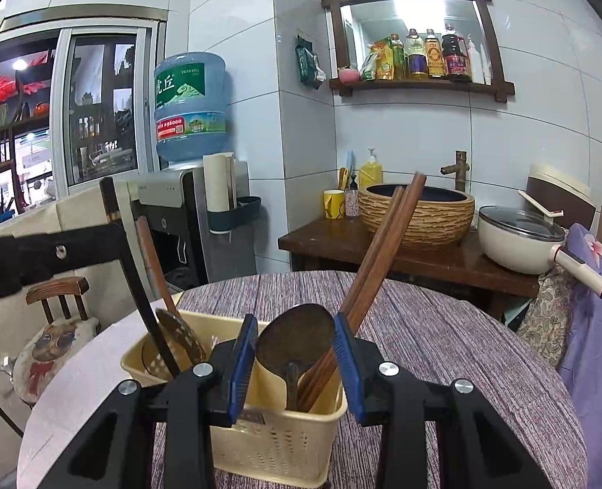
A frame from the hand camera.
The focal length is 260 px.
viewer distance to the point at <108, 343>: 32.8 centimetres
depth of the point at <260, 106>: 76.7 centimetres
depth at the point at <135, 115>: 77.1 centimetres
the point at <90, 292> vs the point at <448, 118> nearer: The point at <90, 292>
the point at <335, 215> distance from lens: 100.8 centimetres
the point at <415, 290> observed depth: 47.5 centimetres
